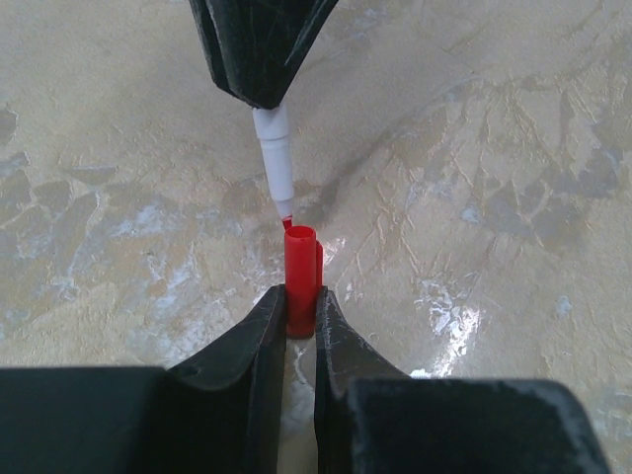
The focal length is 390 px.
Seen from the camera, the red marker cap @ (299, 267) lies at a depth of 131 mm.
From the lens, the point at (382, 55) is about 209 mm away.
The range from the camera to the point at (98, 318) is 151 mm.
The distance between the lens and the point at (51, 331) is 148 mm.
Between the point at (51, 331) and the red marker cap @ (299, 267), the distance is 103 mm.
